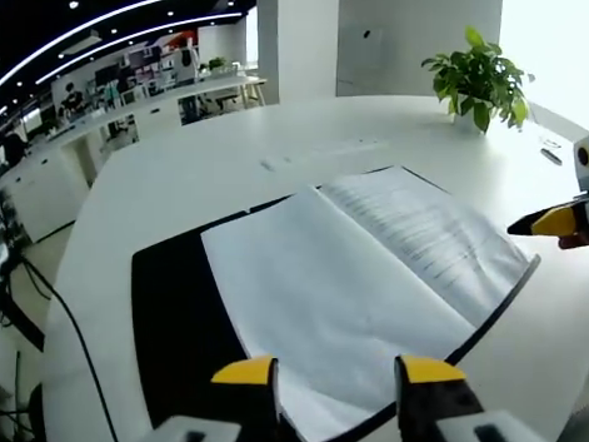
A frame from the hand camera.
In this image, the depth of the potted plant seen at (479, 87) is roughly 59.5 centimeters.
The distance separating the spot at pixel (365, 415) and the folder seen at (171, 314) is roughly 21.0 centimeters.
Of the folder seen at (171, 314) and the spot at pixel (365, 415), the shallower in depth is the spot at pixel (365, 415).
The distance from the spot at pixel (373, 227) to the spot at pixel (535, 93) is 248.4 centimeters.
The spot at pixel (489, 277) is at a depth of 22.9 centimeters.
